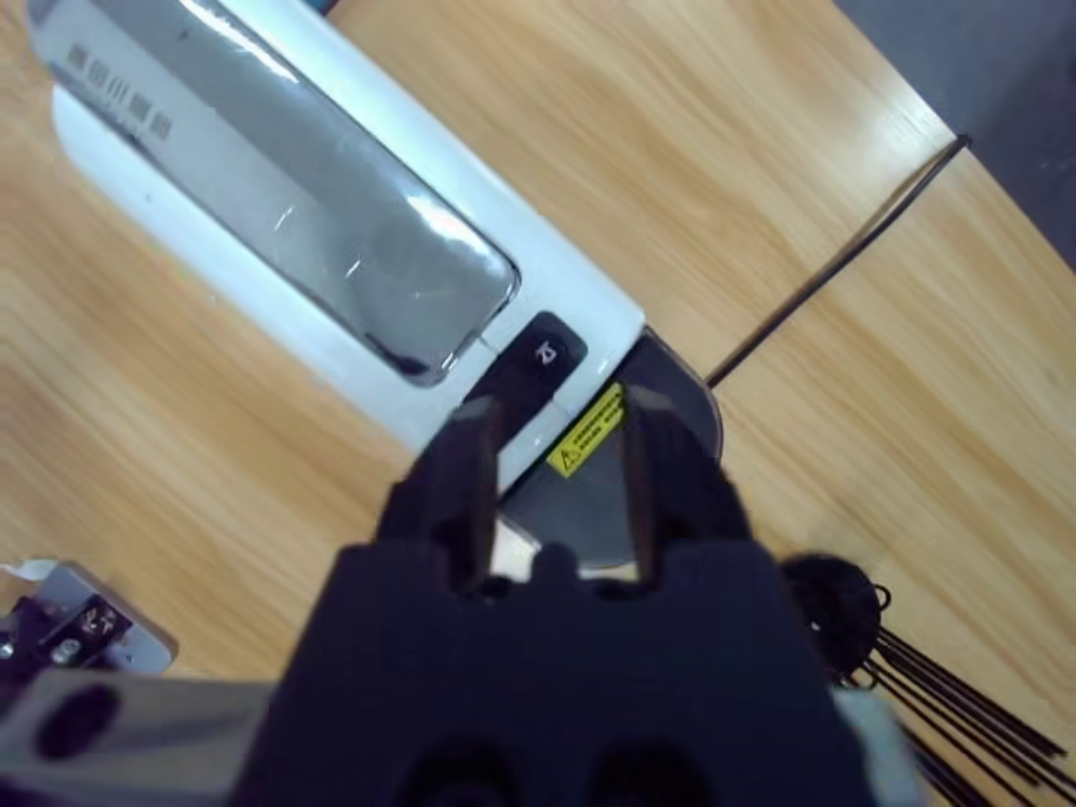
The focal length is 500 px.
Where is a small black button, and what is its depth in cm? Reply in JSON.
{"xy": [540, 360], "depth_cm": 15.7}
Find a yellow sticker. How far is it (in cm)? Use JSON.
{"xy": [602, 419], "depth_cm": 21.3}
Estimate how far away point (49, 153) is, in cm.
34.0
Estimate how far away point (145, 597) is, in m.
0.37
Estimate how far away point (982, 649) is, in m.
0.42
